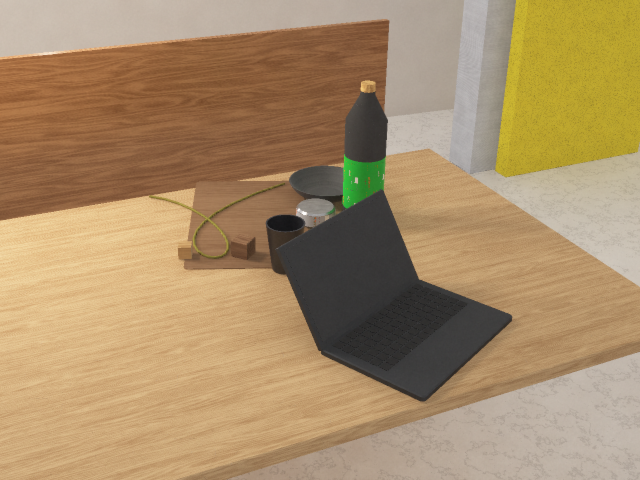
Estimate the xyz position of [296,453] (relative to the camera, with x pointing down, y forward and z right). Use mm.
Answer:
(311, 1256, -34)

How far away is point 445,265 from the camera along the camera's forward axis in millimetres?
1719

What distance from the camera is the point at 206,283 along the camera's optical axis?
1.641 m

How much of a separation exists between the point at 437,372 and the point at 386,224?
0.337m

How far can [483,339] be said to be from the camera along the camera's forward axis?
1.471 metres

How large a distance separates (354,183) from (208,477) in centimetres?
79.0

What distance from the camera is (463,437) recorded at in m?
2.420

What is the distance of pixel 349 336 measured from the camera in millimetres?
1469

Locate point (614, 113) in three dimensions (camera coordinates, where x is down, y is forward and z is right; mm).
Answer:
(-610, 4151, 1420)

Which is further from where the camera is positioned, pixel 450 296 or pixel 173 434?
pixel 450 296

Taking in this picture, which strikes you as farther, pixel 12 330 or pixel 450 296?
pixel 450 296

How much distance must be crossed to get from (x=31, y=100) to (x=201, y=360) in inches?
37.31

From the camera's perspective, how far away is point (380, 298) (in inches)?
61.44

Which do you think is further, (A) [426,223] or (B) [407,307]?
(A) [426,223]

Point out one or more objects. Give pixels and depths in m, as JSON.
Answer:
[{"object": "bottle", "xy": [364, 147], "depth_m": 1.765}, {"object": "bowl", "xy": [319, 183], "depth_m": 2.035}]

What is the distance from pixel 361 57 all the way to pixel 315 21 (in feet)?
6.713

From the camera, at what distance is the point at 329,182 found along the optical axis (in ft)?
6.688

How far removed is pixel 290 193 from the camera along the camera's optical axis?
2.002m
